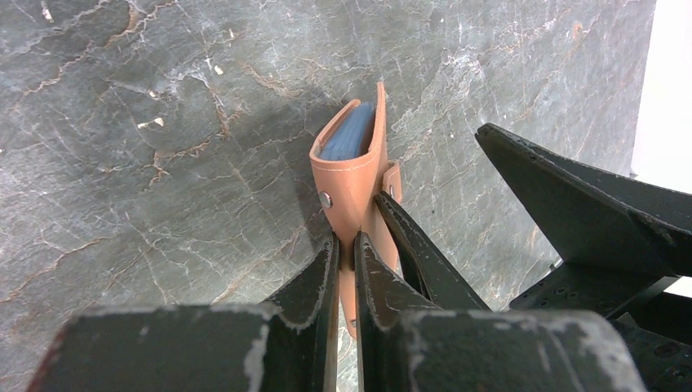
Q1. As seen in the photo, which lies farther from the camera: the surface at <346, 262> or the surface at <291, 269>?
A1. The surface at <291, 269>

Q2. How far apart are the surface at <543, 120> and the surface at <524, 274> in real space, point to point in inches?
A2. 6.6 inches

Q3. From the surface at <205, 286>, how far is the surface at <346, 262> in inches?
A3. 2.7 inches

